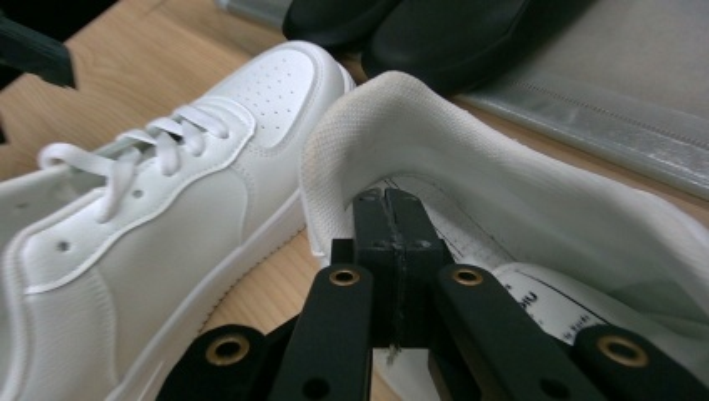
- point 320,319 camera distance: 6.0 cm
- farther of point 363,248 and point 246,127: point 246,127
- foreground pick, point 435,266 vs point 514,134: point 435,266
- d(point 320,319, point 514,134): 19.6 cm
- nearest to cam (point 484,358|point 377,121): point 484,358
